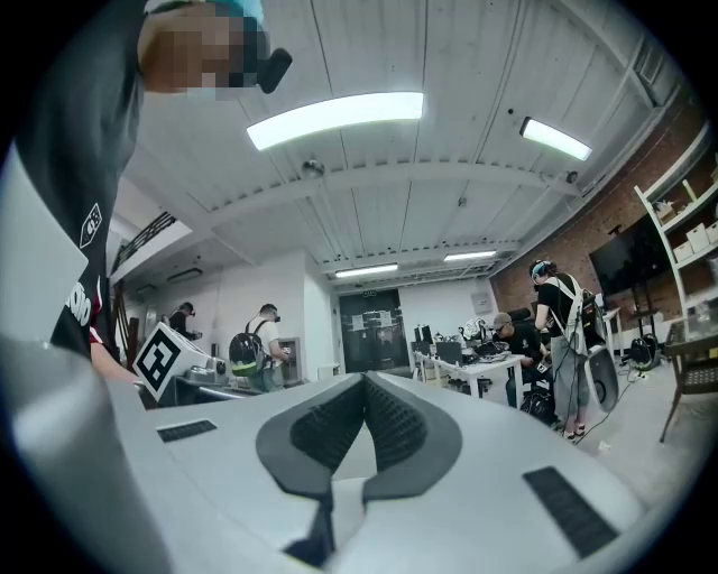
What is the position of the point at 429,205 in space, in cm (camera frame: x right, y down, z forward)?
(103.5, -130.0, 236.0)

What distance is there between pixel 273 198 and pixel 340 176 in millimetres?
839

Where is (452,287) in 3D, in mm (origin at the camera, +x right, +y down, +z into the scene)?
(2671, -82, 4659)

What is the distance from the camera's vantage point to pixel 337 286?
483.8cm

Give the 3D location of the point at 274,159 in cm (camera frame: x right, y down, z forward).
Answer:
(-92.2, -138.2, 142.4)

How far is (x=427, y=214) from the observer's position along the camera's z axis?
2.547 m

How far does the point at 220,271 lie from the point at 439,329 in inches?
222.30

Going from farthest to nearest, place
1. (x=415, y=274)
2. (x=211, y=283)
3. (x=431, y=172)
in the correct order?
(x=415, y=274)
(x=211, y=283)
(x=431, y=172)

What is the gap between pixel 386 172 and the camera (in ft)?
5.508

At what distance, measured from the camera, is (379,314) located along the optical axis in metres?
4.792

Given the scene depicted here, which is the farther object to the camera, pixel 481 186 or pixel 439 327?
pixel 439 327

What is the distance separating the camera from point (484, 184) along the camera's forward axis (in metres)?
1.918

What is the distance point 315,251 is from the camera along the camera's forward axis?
326.5 centimetres

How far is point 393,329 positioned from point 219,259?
4.574m

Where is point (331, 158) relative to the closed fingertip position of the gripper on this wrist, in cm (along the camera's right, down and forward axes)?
(-31.6, -146.8, 144.1)

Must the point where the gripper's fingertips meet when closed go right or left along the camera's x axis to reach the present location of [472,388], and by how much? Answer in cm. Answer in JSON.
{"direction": "right", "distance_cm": 99.7}

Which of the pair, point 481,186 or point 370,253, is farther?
point 370,253

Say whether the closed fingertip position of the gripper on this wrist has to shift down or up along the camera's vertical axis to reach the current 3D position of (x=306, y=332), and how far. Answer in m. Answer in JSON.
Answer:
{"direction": "down", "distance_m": 0.639}

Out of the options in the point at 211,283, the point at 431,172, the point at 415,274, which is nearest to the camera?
the point at 431,172

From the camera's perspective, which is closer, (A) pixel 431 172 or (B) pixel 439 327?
(A) pixel 431 172

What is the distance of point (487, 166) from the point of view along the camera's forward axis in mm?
1599

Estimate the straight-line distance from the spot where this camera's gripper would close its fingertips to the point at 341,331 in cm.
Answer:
484.1

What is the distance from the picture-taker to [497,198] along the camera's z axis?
7.112 ft

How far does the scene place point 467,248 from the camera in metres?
3.545

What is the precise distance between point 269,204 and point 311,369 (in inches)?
98.01

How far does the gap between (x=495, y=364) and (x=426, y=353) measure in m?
1.670

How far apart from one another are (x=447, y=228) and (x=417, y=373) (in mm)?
3255
